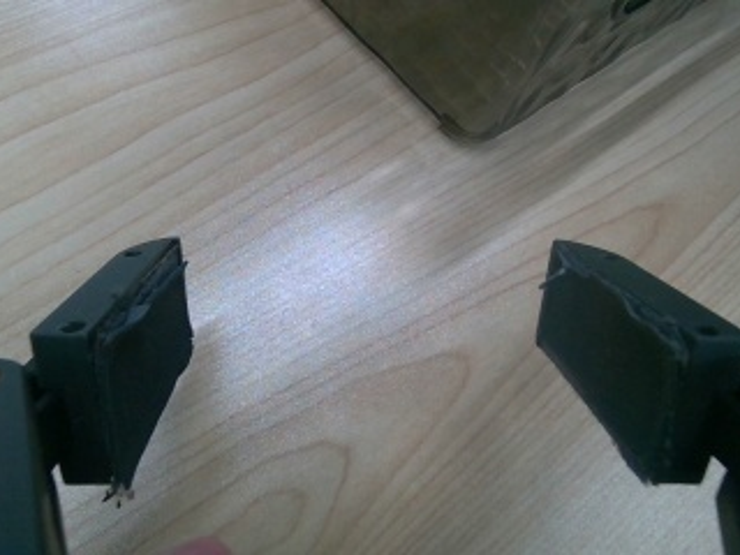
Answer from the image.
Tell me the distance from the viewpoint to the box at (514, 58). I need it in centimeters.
12.8cm or so.

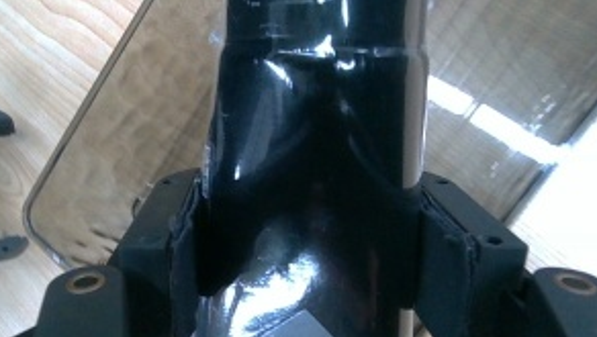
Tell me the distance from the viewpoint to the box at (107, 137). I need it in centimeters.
20.3cm or so.

